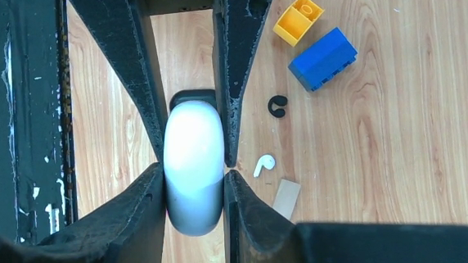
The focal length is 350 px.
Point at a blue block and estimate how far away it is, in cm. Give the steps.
Pixel: (329, 55)
Opposite edges: (298, 79), (348, 41)
Span in pixels = √((348 − 298)² + (79 − 41)²) = 63 px
True span ≈ 6.8 cm
Depth = focal length × true span / span in pixels = 350 × 6.8 / 63 = 37.8 cm
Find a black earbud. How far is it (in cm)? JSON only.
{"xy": [278, 100], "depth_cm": 42.0}
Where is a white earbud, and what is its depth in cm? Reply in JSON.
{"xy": [267, 161], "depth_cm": 41.9}
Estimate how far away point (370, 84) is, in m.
0.42
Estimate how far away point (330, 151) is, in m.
0.42
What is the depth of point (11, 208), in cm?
44.7
